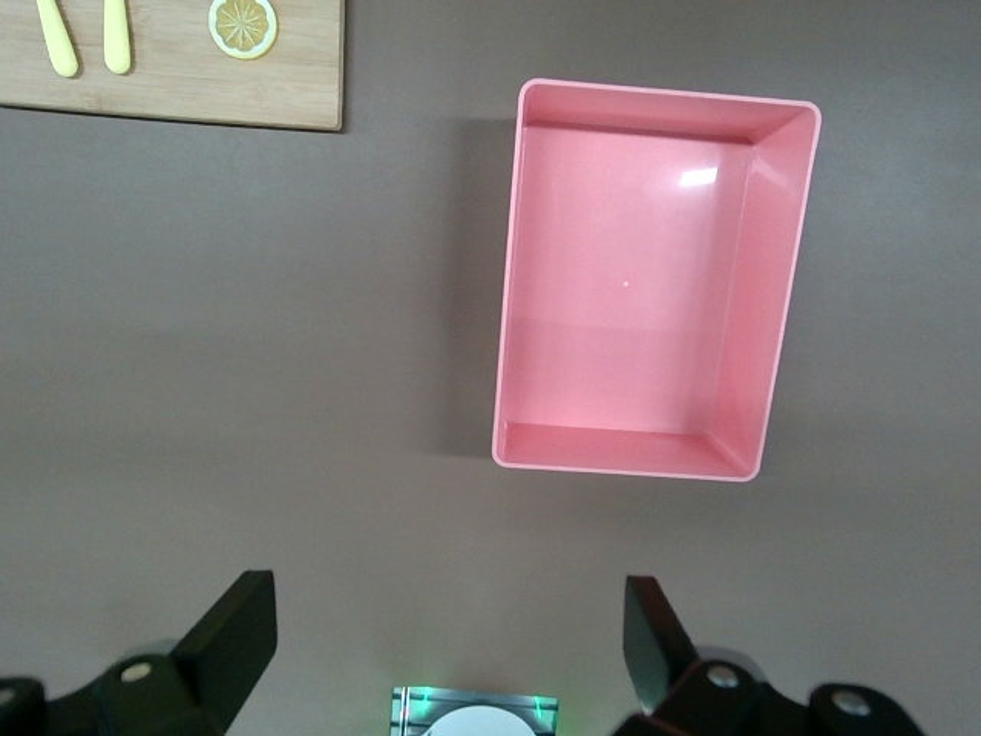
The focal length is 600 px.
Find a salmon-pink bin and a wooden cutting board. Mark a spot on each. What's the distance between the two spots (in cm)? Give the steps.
Salmon-pink bin: pixel (659, 200), depth ≈ 56.4 cm
Wooden cutting board: pixel (181, 77), depth ≈ 52.8 cm
Difference in the image plane ≈ 45.0 cm
Depth difference = 56.4 − 52.8 = 3.6 cm
Total distance = √(difference in the image plane² + depth difference²) = √(45.0² + 3.6²) = 45.1 cm
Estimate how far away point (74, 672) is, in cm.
67.6
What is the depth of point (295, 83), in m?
0.527
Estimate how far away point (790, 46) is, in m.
0.526
